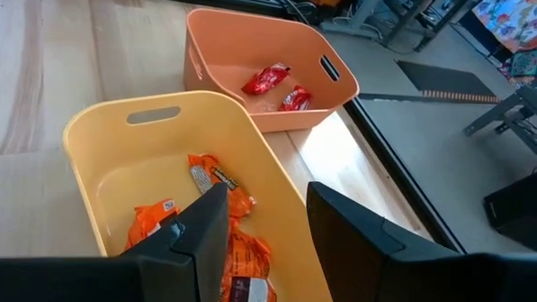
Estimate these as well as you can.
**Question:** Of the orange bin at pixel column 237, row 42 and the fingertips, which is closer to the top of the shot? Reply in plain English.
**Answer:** The orange bin at pixel column 237, row 42 is closer to the top edge than the fingertips.

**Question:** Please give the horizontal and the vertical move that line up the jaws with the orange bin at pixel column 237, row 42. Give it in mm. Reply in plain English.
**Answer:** 24 mm left and 50 mm up, roughly.

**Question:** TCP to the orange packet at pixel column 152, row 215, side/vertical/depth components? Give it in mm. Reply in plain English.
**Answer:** Move the gripper 81 mm left, 68 mm down and 91 mm forward.

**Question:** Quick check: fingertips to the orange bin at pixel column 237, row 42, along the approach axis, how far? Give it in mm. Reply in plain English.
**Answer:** 326 mm ahead.

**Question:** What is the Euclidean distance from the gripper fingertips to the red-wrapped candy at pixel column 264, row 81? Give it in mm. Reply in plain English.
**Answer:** Around 309 mm, I'd say.

